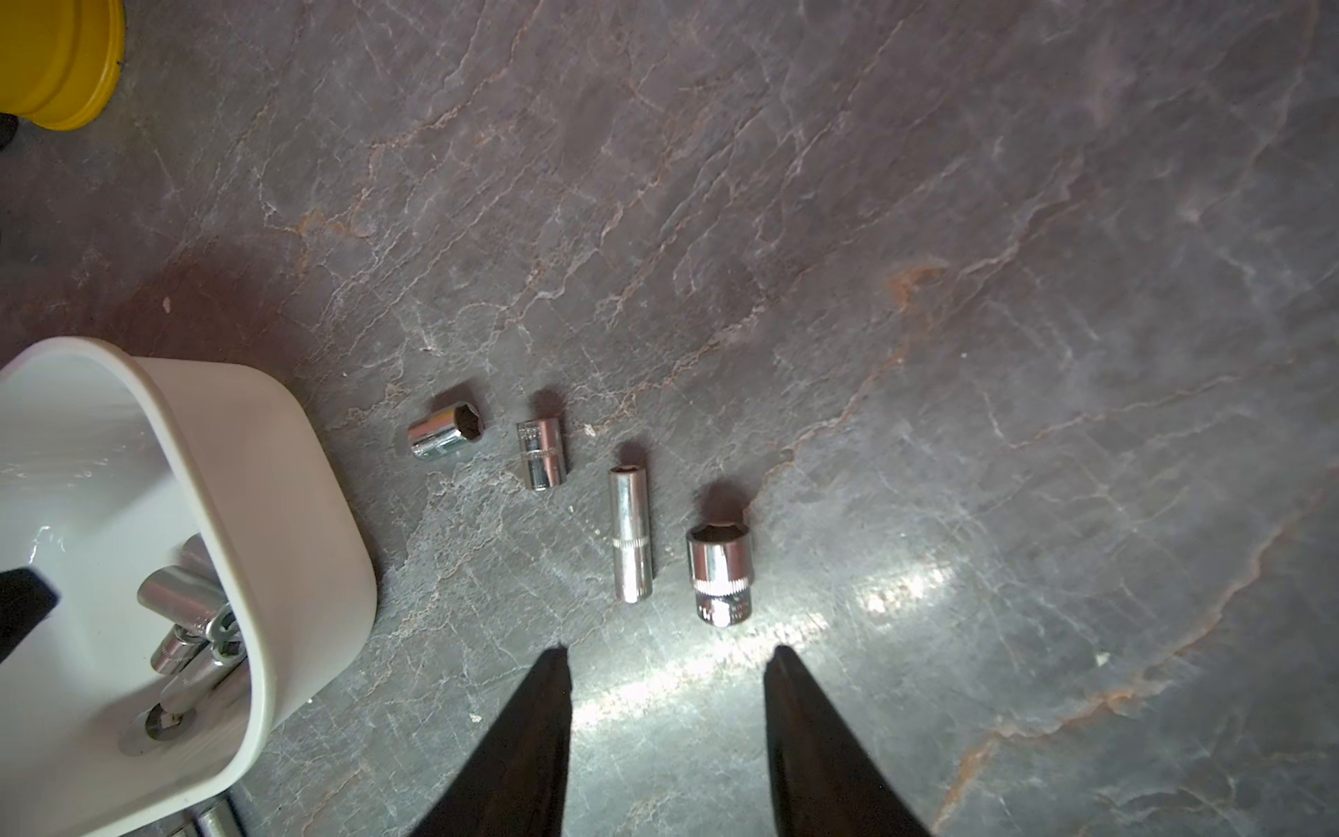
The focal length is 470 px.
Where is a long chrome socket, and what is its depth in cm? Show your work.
Position in the image: (630, 536)
Edge pixels: (625, 465), (635, 602)
Size in the image = sqrt((635 - 625)^2 + (602 - 465)^2) = 137 px
Physical size ≈ 5.0 cm
Distance = focal length * physical size / size in the image = 470 * 5.0 / 137 = 17.2 cm
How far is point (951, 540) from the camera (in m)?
0.168
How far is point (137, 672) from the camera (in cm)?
26.2
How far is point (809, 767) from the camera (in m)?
0.069
